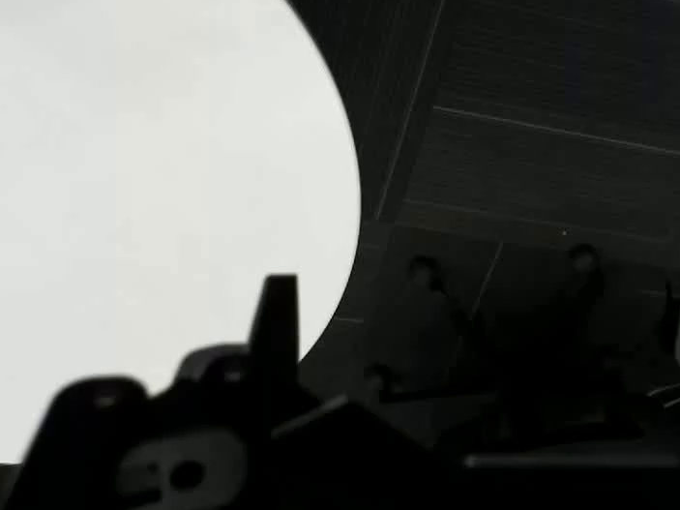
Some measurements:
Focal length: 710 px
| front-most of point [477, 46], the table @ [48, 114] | table @ [48, 114] |
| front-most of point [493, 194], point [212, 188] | point [212, 188] |
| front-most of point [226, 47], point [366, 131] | point [226, 47] |
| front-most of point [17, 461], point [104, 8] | point [104, 8] |
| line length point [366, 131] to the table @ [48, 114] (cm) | 96 |
